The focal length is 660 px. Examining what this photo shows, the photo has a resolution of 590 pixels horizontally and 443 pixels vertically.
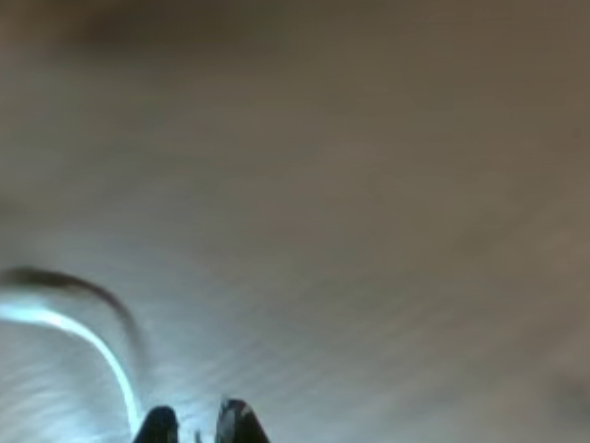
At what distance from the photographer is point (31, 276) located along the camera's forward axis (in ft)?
0.653

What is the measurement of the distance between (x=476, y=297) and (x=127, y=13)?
0.479 ft

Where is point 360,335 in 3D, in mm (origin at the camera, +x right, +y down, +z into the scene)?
(21, 38, 227)

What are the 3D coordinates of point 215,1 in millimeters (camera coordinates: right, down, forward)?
(-24, -67, 201)

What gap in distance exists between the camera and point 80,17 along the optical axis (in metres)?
0.192

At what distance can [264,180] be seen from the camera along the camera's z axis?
212 millimetres

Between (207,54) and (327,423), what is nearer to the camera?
(207,54)

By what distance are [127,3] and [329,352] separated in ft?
0.422

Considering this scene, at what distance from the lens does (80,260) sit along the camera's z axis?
202 millimetres

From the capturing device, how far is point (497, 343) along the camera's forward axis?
0.238 m

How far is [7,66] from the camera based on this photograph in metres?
0.189

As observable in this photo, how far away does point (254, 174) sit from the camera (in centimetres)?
21.1

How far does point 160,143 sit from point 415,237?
8.9 centimetres

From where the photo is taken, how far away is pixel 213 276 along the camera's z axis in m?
0.212

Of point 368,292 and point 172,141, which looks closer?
point 172,141

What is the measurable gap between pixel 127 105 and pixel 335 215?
2.95 inches

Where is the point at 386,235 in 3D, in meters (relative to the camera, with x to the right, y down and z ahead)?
(0.029, 0.005, 0.223)

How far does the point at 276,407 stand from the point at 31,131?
0.120m

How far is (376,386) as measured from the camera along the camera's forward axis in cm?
23.0

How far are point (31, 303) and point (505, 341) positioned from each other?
0.159 meters
